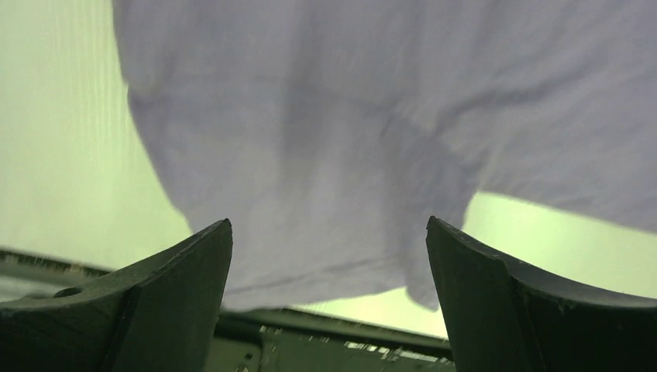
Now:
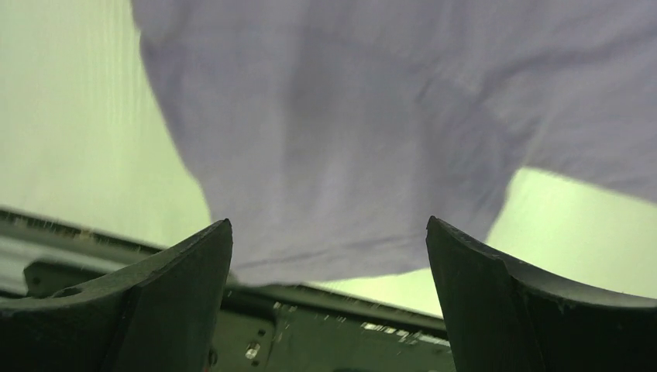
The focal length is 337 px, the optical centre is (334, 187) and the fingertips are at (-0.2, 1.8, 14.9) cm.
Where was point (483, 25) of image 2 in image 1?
[432, 71]
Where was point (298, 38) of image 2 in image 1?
[275, 86]
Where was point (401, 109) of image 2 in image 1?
[367, 145]
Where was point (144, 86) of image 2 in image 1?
[132, 131]
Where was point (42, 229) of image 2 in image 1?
[33, 265]
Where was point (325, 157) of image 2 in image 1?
[303, 189]
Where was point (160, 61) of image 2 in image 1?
[147, 109]
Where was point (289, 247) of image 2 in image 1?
[272, 273]
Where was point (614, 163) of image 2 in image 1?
[560, 185]
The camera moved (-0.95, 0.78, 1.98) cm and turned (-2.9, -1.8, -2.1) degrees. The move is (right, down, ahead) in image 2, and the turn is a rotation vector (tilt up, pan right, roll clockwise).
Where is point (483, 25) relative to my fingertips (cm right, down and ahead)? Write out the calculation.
In image 1: (432, 71)
Lens distortion: small
Without the rotation = (432, 71) rotated by (2.9, 1.8, 2.1) degrees = (450, 54)
Shift in x = 450 - 483 = -33 px
Pixels from centre = 450 - 334 = 116 px
Depth = (focal length · move right - pixels from centre · move ahead) / shift = (337 · (-0.95) - 116 · 1.98) / (-33) = (-320.15 - 229.68) / (-33) = -549.83 / (-33) = 16.7 cm
Right of the camera = (x - centre x) · depth / focal length = (483 - 334) · 16.7 / 337 = 7.4 cm
Down from the camera = (y - centre y) · depth / focal length = (25 - 187) · 16.7 / 337 = -8.0 cm
From the fingertips = (right, down, depth) - fingertips = (7.4, -8.0, 16.7) - (-0.2, 1.8, 14.9) = (7.6, -9.8, 1.8) cm
Between the fingers? no
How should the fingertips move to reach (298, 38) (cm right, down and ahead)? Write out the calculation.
In image 1: (275, 86)
Lens distortion: small
Without the rotation = (275, 86) rotated by (2.9, 1.8, 2.1) degrees = (289, 66)
Shift in y = 66 - 38 = 28 px
Pixels from centre = 66 - 187 = -121 px
Depth = (focal length · move down - pixels from centre · move ahead) / shift = (337 · 0.78 - (-121) · 1.98) / 28 = (262.86 - (-239.58)) / 28 = 502.44 / 28 = 17.9 cm
Right of the camera = (x - centre x) · depth / focal length = (298 - 334) · 17.9 / 337 = -1.9 cm
Down from the camera = (y - centre y) · depth / focal length = (38 - 187) · 17.9 / 337 = -7.9 cm
From the fingertips = (right, down, depth) - fingertips = (-1.9, -7.9, 17.9) - (-0.2, 1.8, 14.9) = (-1.7, -9.7, 3.0) cm
Between the fingers? no
